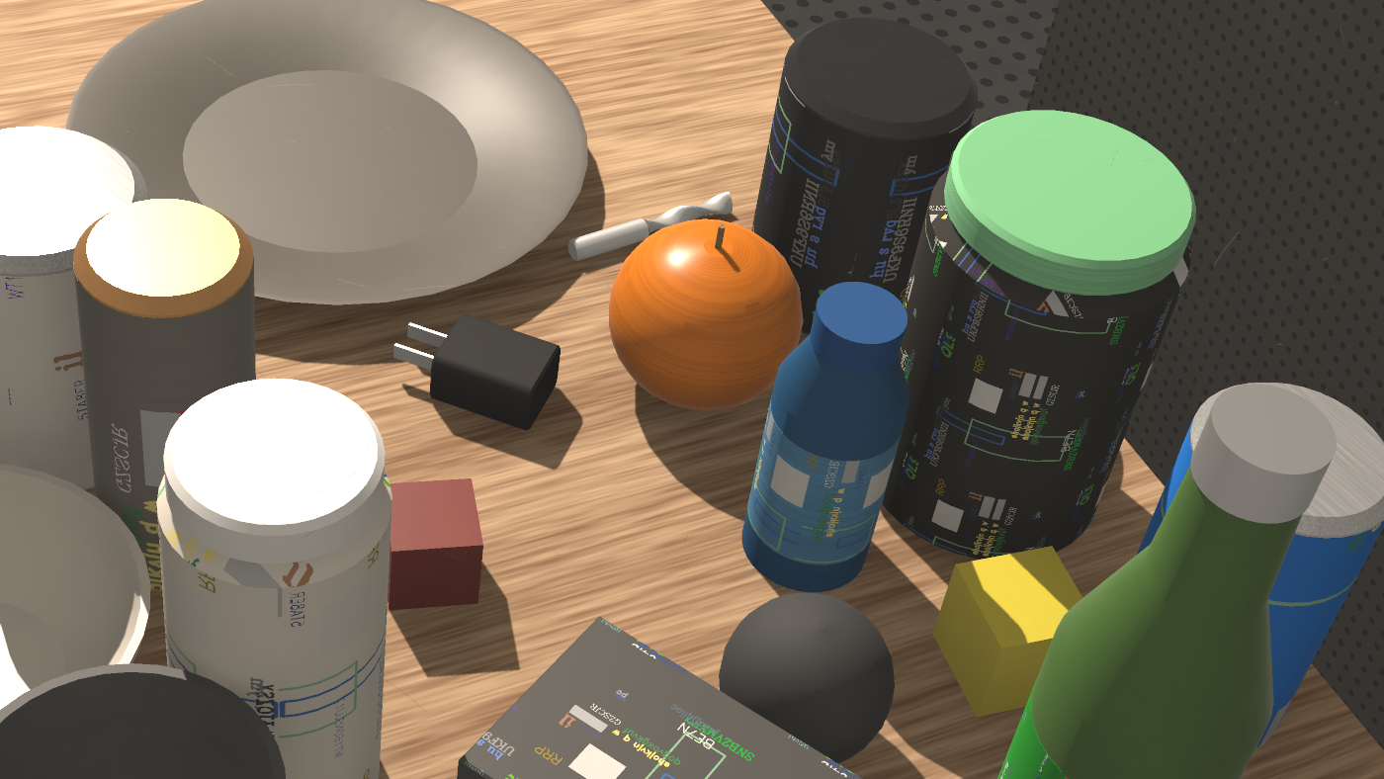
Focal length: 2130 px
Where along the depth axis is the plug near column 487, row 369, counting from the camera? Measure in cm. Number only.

78.2

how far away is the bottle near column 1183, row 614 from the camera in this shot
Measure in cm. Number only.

52.9

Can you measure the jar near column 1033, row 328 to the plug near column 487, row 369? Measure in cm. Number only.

20.7

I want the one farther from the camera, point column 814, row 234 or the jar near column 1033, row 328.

point column 814, row 234

